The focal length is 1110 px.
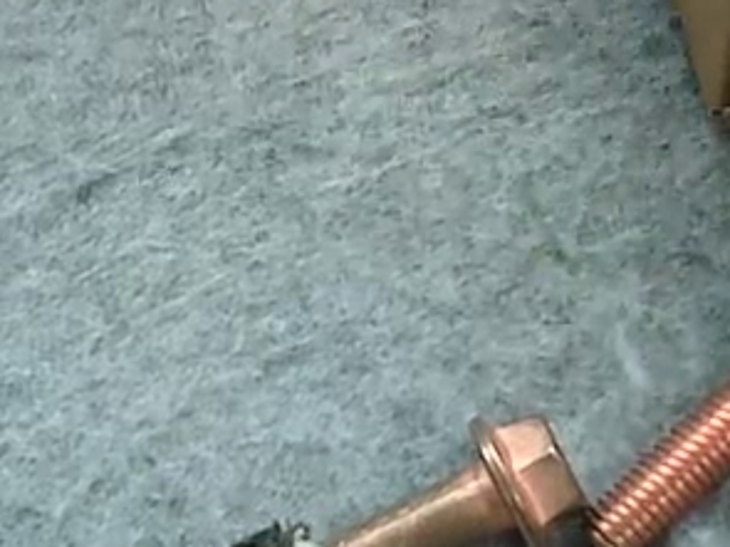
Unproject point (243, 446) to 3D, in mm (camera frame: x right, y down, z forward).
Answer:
(-19, 26, 169)

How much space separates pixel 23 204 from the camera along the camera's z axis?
0.197 m

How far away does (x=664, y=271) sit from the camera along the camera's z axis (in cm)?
16.6

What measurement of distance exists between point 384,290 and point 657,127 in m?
0.049

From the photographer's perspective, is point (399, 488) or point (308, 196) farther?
point (308, 196)

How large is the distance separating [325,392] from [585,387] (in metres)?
0.039

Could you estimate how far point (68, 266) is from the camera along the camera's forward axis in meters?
0.189

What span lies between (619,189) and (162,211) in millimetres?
75

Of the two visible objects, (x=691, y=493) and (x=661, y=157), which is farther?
(x=661, y=157)

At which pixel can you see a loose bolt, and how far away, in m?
(493, 493), 0.144 m

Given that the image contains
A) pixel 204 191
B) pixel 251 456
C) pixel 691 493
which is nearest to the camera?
pixel 691 493

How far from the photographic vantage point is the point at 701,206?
169 mm

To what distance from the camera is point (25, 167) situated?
0.200 m

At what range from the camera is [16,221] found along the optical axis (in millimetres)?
196

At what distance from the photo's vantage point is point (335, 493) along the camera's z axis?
0.534ft

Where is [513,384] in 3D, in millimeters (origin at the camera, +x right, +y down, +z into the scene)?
(22, 16, 164)

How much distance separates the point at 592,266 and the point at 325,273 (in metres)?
0.042

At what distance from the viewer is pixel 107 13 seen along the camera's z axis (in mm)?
210
